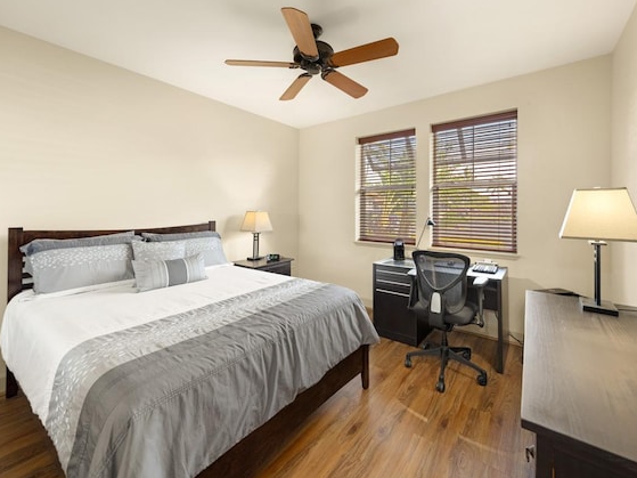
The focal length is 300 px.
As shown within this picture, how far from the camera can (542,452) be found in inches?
28.9

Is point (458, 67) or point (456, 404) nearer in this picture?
point (456, 404)

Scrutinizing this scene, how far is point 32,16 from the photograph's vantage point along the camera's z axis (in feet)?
7.26

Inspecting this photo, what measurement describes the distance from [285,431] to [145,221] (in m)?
2.44

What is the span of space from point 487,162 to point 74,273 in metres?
3.76

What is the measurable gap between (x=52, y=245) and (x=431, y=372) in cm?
310

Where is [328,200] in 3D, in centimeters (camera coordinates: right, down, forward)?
(17, -56, 436)

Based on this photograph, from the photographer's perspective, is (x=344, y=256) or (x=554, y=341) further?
(x=344, y=256)

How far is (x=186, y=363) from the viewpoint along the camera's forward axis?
1269 mm

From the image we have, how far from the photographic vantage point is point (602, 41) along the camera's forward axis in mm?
2213

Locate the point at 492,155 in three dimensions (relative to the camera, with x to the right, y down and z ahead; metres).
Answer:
(1.81, -0.86, 3.02)

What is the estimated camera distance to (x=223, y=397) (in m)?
1.26

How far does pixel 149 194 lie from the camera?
3.14 meters

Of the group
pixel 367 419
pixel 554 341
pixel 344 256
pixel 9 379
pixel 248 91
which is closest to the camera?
pixel 554 341

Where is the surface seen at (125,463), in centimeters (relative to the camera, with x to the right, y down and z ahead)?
(-60, 71, 99)

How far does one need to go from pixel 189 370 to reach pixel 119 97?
2.79 metres

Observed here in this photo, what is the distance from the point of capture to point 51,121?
2.55 meters

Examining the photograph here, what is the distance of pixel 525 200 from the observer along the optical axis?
281cm

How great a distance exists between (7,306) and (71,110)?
1.59 m

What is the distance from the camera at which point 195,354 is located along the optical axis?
134 centimetres

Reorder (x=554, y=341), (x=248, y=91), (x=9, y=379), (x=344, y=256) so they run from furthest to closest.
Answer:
(x=344, y=256), (x=248, y=91), (x=9, y=379), (x=554, y=341)

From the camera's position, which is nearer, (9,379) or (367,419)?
(367,419)

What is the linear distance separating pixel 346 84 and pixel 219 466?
2.52 meters
